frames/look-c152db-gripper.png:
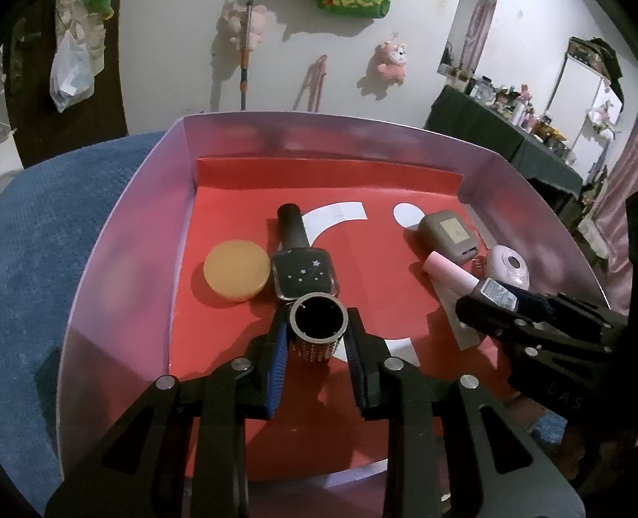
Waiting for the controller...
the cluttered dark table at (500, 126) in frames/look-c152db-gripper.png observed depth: 845 millimeters.
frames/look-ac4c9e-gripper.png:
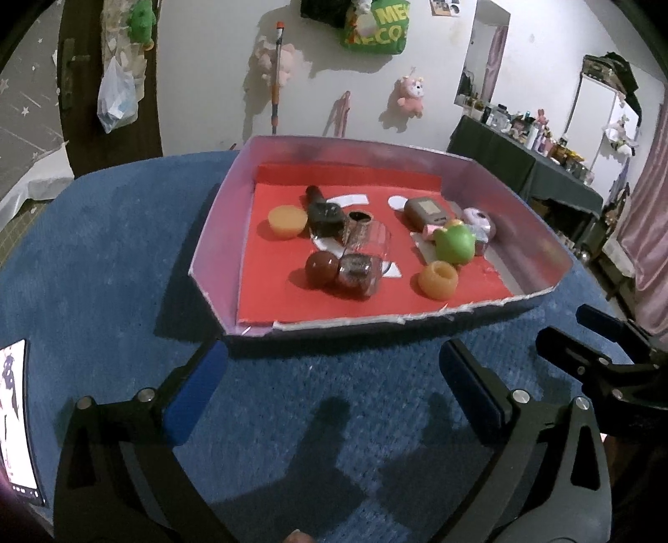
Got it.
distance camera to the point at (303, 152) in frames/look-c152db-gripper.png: 185 millimeters.
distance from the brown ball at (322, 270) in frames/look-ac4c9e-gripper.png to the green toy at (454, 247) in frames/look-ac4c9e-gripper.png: 127 millimeters.
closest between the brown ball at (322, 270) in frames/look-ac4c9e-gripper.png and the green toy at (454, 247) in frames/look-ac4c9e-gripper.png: The brown ball.
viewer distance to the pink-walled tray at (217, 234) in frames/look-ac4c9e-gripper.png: 154 millimeters.
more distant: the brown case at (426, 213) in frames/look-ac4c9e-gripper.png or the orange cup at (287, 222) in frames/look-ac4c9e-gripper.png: The brown case.
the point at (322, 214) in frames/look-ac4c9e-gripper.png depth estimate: 241 millimeters.
